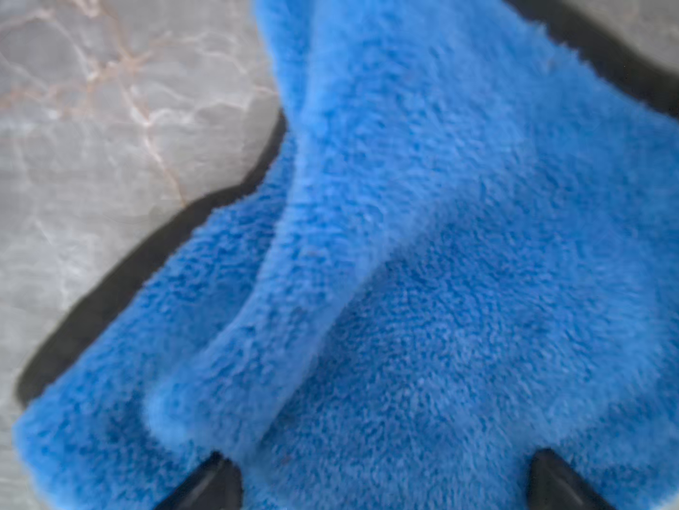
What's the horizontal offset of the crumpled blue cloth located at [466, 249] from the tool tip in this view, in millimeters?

right 18

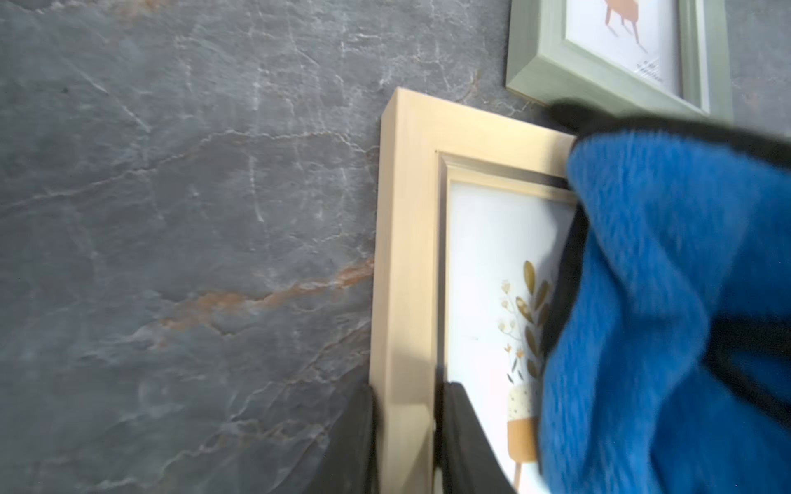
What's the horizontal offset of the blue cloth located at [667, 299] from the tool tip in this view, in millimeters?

right 84

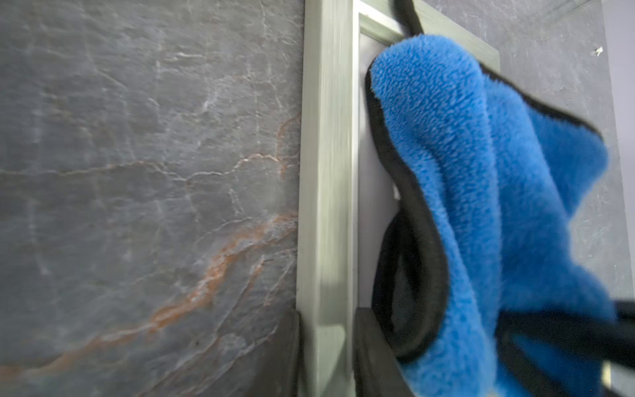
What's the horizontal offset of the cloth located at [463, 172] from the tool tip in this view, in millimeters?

right 58

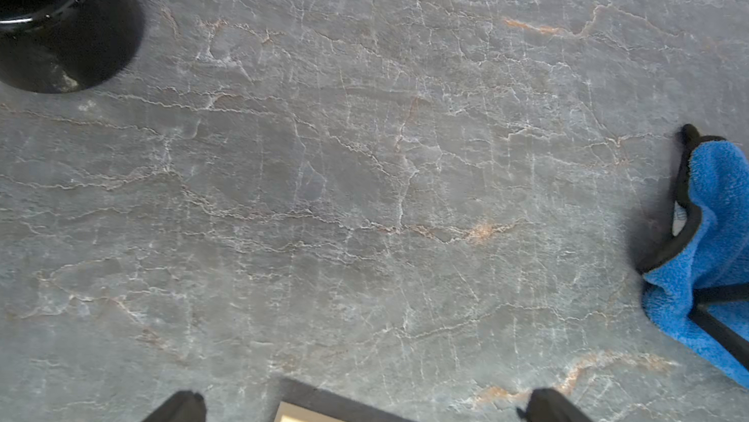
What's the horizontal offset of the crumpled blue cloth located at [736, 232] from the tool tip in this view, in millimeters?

right 289

